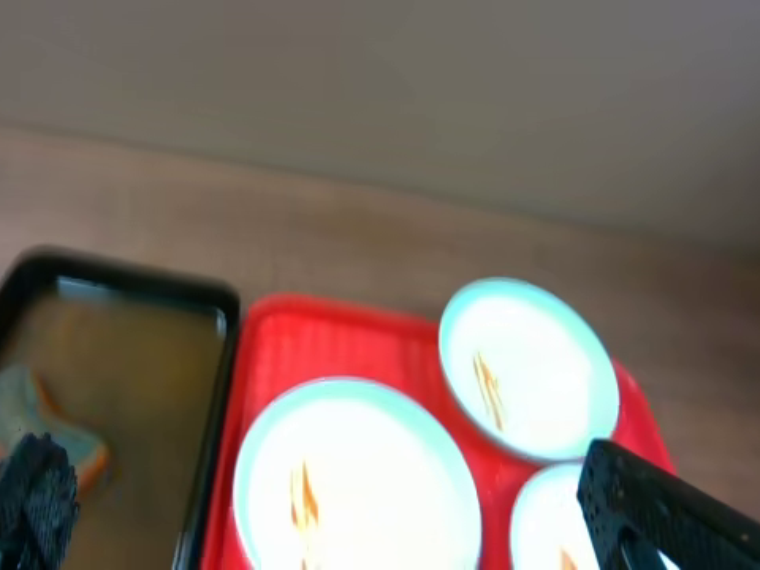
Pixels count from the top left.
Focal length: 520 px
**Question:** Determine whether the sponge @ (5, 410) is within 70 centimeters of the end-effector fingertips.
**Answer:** yes

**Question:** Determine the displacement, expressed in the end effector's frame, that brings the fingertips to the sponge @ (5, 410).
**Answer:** left: 21.1 centimeters, then down: 15.0 centimeters, then forward: 19.5 centimeters

